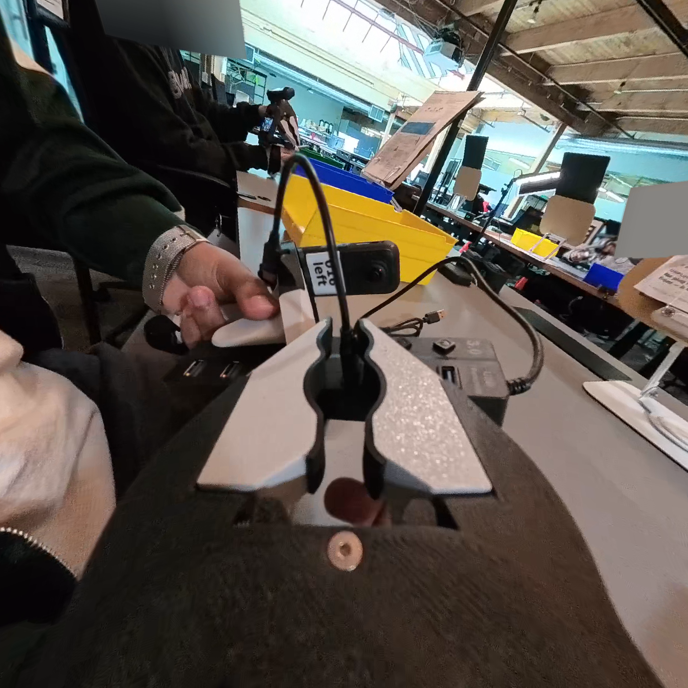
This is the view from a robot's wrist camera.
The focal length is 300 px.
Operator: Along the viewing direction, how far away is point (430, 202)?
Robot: 116.7 in
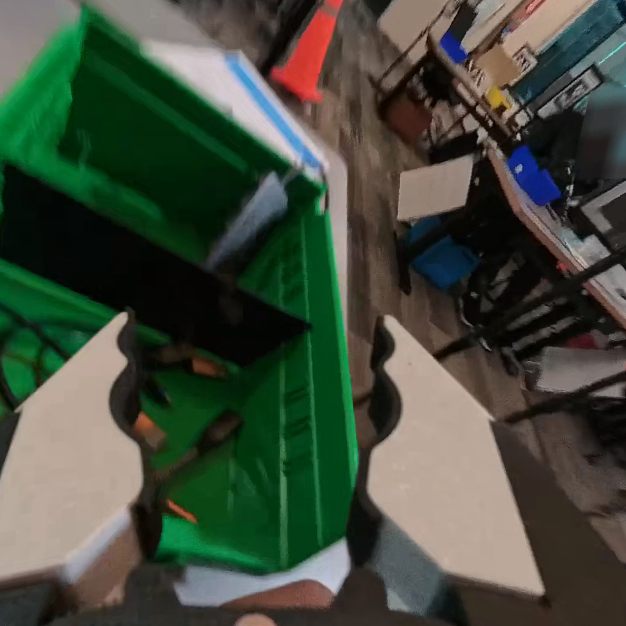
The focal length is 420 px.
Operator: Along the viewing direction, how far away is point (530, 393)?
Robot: 120.1 in
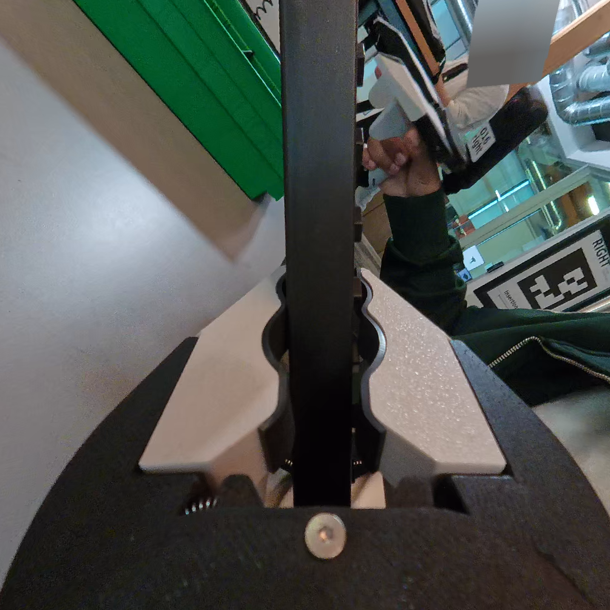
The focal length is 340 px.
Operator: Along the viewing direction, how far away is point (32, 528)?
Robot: 2.3 in
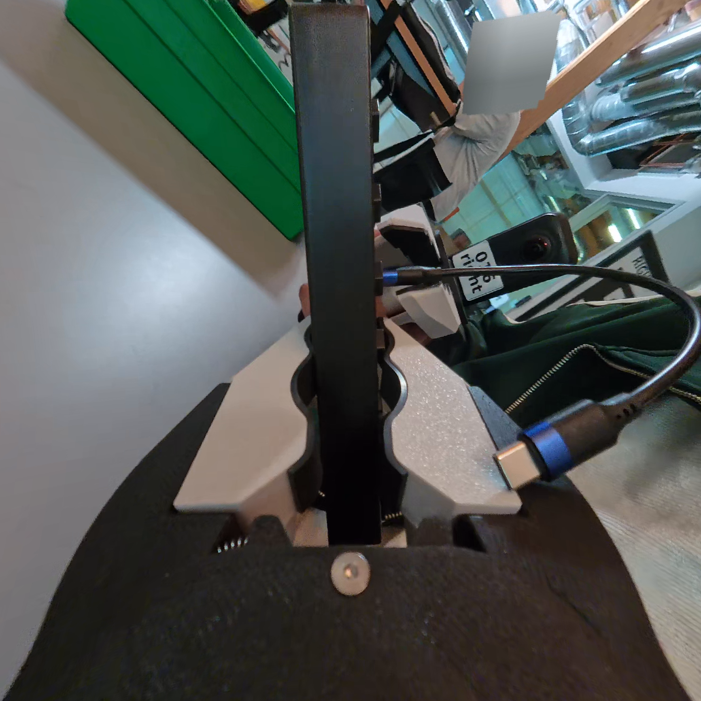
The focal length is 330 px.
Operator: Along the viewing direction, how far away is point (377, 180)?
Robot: 66.4 in
